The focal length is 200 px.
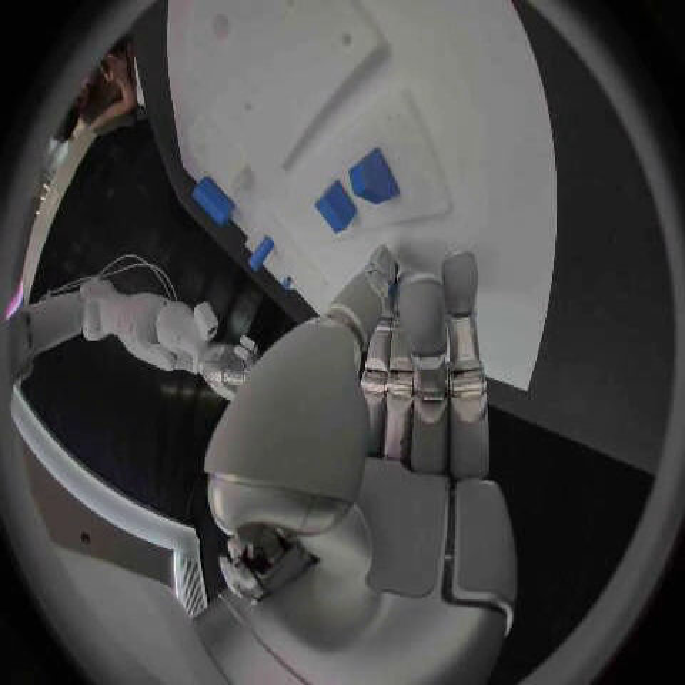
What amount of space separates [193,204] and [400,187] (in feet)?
1.938

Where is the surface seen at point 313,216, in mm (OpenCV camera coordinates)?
(-29, -90, 156)

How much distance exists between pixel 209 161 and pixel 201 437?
4.757 feet

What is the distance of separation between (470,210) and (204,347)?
1.361 feet

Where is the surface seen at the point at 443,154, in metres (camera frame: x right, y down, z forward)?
(0.043, -0.067, 0.065)

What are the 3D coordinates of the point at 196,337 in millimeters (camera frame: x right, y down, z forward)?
(-286, -9, 307)

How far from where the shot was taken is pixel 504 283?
0.304 ft

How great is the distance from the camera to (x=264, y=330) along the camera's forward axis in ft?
3.741

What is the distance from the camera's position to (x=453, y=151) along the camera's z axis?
0.061 metres

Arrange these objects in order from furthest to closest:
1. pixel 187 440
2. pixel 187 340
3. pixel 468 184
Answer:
pixel 187 440, pixel 187 340, pixel 468 184

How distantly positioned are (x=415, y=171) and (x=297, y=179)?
0.097 metres

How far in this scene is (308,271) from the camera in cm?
25.5

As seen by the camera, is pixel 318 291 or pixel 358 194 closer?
pixel 358 194

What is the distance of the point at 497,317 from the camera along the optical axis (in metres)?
0.117

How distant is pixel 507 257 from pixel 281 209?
19.5 cm

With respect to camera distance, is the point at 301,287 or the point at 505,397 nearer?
the point at 505,397

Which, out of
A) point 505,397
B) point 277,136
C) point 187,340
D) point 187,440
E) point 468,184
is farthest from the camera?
point 187,440

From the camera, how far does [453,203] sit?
0.265 feet

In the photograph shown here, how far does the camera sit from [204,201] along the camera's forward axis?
0.670 ft

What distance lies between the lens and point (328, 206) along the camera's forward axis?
104mm

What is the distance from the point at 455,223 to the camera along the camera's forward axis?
0.088 m

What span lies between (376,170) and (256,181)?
0.151m
